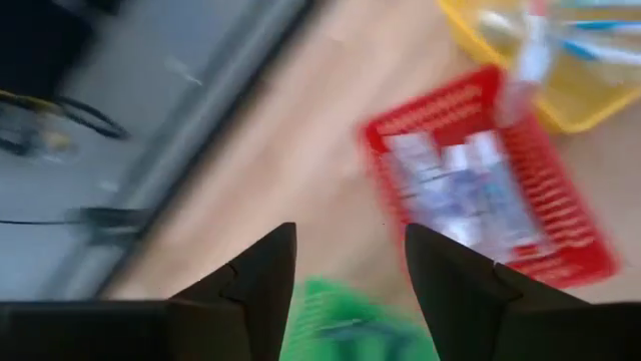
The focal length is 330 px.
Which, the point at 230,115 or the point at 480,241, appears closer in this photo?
the point at 480,241

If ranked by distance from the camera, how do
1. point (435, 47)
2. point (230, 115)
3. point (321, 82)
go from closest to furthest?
1. point (435, 47)
2. point (321, 82)
3. point (230, 115)

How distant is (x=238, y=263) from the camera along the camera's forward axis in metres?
0.08

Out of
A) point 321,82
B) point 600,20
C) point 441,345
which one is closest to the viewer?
point 441,345

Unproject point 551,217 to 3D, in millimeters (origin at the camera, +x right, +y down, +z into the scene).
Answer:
(144, 21, 202)

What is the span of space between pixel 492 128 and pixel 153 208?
334mm

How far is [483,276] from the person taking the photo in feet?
0.22

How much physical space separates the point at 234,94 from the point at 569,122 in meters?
0.28

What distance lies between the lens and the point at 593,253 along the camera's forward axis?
0.18 meters

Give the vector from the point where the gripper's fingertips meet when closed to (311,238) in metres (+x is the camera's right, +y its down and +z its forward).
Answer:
(-0.020, 0.029, 0.176)

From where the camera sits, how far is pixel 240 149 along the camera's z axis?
1.060 ft

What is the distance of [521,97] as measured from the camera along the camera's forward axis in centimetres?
18.3

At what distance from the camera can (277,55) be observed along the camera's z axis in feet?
1.07

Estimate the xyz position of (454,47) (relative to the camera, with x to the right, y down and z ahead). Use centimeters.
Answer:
(10.9, -11.3, 26.8)

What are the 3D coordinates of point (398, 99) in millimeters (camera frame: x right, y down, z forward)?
(64, -72, 278)

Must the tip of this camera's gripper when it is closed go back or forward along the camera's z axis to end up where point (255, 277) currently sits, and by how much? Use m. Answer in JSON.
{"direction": "back", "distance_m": 0.041}

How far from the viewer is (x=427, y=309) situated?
0.295 feet

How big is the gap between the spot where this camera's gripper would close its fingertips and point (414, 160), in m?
0.15

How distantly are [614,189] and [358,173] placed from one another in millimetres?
180

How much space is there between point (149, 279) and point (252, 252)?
314 millimetres

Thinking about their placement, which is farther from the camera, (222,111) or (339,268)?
(222,111)

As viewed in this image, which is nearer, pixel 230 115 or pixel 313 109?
pixel 313 109

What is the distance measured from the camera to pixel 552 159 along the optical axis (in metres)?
0.18

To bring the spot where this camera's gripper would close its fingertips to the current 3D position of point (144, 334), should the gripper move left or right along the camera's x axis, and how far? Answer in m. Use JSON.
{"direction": "left", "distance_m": 0.030}

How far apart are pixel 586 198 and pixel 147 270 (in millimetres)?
396

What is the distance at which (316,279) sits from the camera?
0.28m

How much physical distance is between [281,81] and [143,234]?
22.0 centimetres
